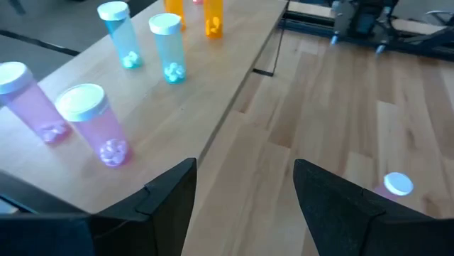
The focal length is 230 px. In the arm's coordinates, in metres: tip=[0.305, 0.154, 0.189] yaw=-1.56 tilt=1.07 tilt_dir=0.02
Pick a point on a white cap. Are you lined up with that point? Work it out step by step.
White cap: at (82, 102)
Going straight down, the gripper lands: below the image
Offset right in the image ≈ -0.095 m
Offset up in the image ≈ 0.040 m
Image right, in the arm's axes = (cos(yaw), sin(yaw)) = (cos(-1.56), sin(-1.56)) = (0.011, -1.000)
Image up, in the arm's axes = (-sin(yaw), cos(yaw)) = (1.000, 0.011)
Move = offset right × image right + offset up × image up = -0.095 × (0.011, -1.000) + 0.040 × (1.000, 0.011) = (0.039, 0.095) m
Target = tip + move = (0.305, 0.154) + (0.039, 0.095) = (0.344, 0.249) m
Distance to move = √(0.039² + 0.095²) = 0.103 m
Lined up (within 0.02 m)? 0.103 ≥ 0.02, so no
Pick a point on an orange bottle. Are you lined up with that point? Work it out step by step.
Orange bottle: at (215, 22)
Going straight down, the gripper lands: below the image
Offset right in the image ≈ -0.029 m
Offset up in the image ≈ 0.227 m
Image right, in the arm's axes = (cos(yaw), sin(yaw)) = (cos(-1.56), sin(-1.56)) = (0.011, -1.000)
Image up, in the arm's axes = (-sin(yaw), cos(yaw)) = (1.000, 0.011)
Move = offset right × image right + offset up × image up = -0.029 × (0.011, -1.000) + 0.227 × (1.000, 0.011) = (0.227, 0.031) m
Target = tip + move = (0.305, 0.154) + (0.227, 0.031) = (0.532, 0.185) m
Distance to move = √(0.227² + 0.031²) = 0.229 m
Lined up (within 0.02 m)? 0.229 ≥ 0.02, so no
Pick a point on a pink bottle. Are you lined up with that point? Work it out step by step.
Pink bottle: at (23, 96)
Going straight down, the gripper lands: below the image
Offset right in the image ≈ -0.149 m
Offset up in the image ≈ 0.060 m
Image right, in the arm's axes = (cos(yaw), sin(yaw)) = (cos(-1.56), sin(-1.56)) = (0.011, -1.000)
Image up, in the arm's axes = (-sin(yaw), cos(yaw)) = (1.000, 0.011)
Move = offset right × image right + offset up × image up = -0.149 × (0.011, -1.000) + 0.060 × (1.000, 0.011) = (0.058, 0.150) m
Target = tip + move = (0.305, 0.154) + (0.058, 0.150) = (0.363, 0.304) m
Distance to move = √(0.058² + 0.150²) = 0.161 m
Lined up (within 0.02 m)? 0.161 ≥ 0.02, so no
